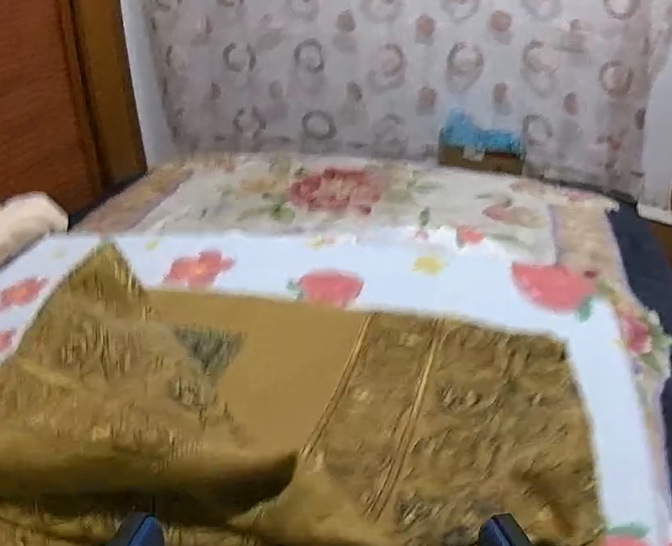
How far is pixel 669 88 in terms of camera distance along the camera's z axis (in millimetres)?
1557

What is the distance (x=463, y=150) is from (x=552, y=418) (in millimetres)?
1661

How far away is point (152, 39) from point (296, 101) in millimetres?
751

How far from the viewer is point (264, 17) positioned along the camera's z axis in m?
1.879

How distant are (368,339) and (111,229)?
37.58 inches

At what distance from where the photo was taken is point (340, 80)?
1.944 meters

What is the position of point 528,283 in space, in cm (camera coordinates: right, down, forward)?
(13.2, 0.2, 33.0)

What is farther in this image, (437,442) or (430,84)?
(430,84)

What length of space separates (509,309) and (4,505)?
0.971 feet

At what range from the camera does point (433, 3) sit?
1709mm

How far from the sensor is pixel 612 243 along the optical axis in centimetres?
100.4

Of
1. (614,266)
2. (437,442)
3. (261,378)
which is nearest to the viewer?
(437,442)

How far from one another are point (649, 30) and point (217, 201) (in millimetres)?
1670

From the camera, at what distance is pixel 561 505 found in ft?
0.474

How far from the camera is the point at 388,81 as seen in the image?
190.3 centimetres

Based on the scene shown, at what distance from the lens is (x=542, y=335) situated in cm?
26.6

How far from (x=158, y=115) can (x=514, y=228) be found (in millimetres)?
1812

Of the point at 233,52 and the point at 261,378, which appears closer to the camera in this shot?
the point at 261,378

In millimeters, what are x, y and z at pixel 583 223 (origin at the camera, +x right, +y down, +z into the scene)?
(578, -143, 1086)

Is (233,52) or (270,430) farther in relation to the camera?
(233,52)

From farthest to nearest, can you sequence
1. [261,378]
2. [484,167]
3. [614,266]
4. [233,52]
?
[233,52] → [484,167] → [614,266] → [261,378]

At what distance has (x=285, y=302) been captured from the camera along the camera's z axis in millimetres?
311

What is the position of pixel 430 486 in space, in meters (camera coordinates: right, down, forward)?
(0.038, 0.082, 0.181)
